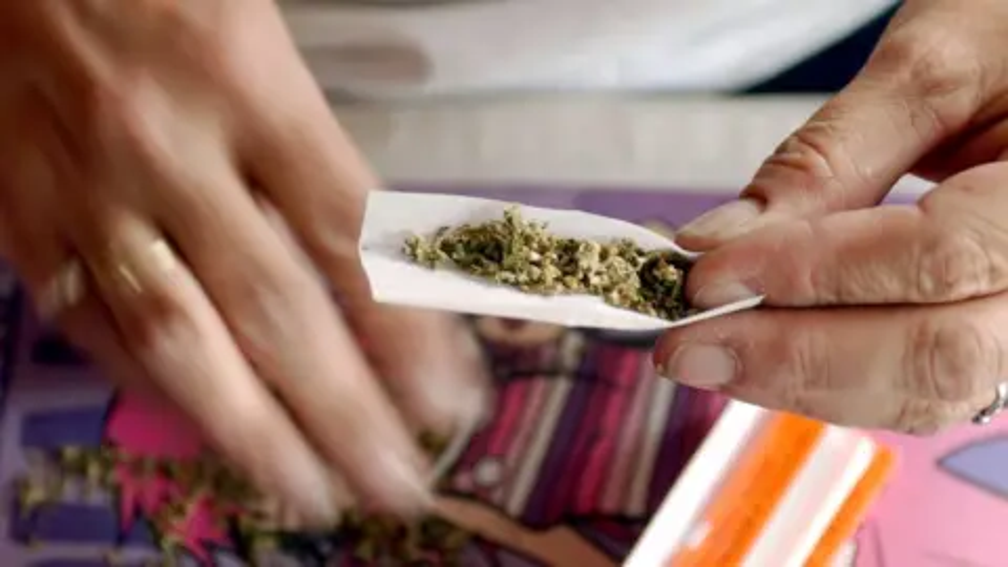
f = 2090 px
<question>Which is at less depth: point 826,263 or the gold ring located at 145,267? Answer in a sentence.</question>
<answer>Between the gold ring located at 145,267 and point 826,263, the nearer to the camera turns out to be point 826,263.</answer>
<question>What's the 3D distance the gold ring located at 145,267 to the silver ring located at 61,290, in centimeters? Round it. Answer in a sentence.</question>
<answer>The direct distance between the gold ring located at 145,267 and the silver ring located at 61,290 works out to 4cm.</answer>
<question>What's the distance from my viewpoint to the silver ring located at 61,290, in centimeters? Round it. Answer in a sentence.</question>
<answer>Seen from the camera, the silver ring located at 61,290 lies at a depth of 53cm.</answer>
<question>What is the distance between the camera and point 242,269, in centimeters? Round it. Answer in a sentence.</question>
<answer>From where the picture was taken, point 242,269 is about 50cm away.</answer>
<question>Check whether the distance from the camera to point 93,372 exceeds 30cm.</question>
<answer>yes</answer>
